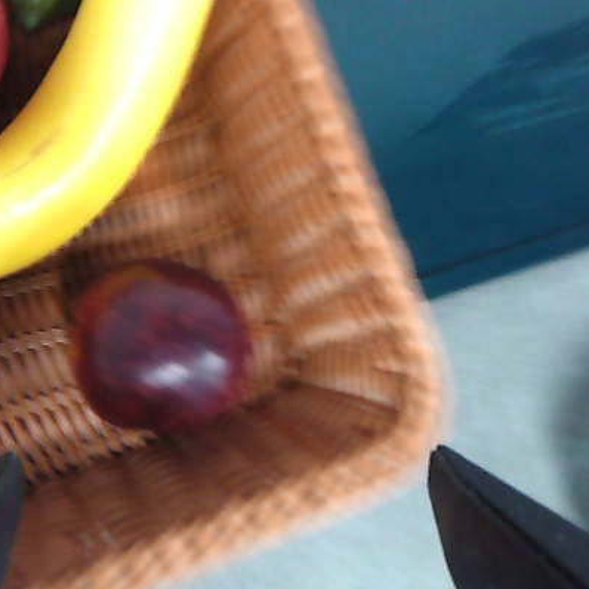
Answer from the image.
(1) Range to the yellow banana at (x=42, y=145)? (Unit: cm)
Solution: approximately 22.3 centimetres
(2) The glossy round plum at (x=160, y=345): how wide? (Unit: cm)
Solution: approximately 5.7 centimetres
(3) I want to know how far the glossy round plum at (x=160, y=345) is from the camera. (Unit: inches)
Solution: approximately 7.9 inches
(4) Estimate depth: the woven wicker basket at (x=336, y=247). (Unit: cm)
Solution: approximately 24.2 centimetres
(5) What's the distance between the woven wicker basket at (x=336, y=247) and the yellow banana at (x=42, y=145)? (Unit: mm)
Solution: approximately 107 millimetres
